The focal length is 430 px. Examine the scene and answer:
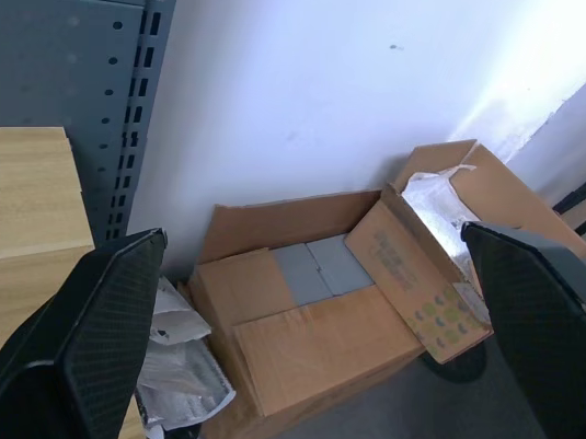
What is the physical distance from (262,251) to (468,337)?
418 millimetres

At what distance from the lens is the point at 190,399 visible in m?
0.72

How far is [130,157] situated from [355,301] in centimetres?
57.0

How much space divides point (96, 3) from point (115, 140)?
15.2 centimetres

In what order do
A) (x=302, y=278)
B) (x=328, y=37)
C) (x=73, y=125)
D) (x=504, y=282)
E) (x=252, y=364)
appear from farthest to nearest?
(x=302, y=278), (x=252, y=364), (x=328, y=37), (x=73, y=125), (x=504, y=282)

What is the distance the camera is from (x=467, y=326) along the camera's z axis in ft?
2.64

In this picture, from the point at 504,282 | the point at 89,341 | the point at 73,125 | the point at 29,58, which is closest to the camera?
the point at 89,341

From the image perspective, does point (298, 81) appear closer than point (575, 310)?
No

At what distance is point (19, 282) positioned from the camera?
0.27 metres

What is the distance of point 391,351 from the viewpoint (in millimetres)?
843

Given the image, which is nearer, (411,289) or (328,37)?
(328,37)

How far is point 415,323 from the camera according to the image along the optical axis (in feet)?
2.93

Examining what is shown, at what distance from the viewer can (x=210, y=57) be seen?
0.51 metres

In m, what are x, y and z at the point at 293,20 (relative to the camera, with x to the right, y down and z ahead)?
(0.000, -0.244, 0.518)

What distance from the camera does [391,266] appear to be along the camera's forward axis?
3.008 feet

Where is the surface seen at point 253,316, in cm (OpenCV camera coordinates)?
(-7.0, 17.4, 77.3)

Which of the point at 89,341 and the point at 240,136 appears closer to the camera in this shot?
the point at 89,341

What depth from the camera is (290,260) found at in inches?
35.16

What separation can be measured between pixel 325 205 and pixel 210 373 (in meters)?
0.40

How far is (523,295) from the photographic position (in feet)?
0.26

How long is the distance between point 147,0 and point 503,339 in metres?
0.35

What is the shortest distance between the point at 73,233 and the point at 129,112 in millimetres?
160

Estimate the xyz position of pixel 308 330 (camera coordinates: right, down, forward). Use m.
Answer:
(0.028, 0.202, 0.795)
